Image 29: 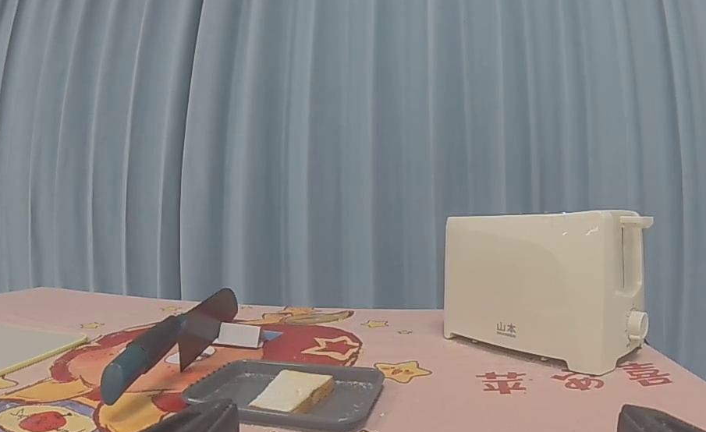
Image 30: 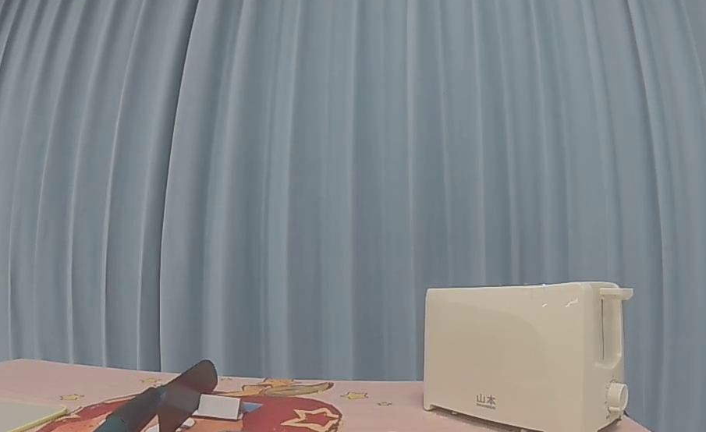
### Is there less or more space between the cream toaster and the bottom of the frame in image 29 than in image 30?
more

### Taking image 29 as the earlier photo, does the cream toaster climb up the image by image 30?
no

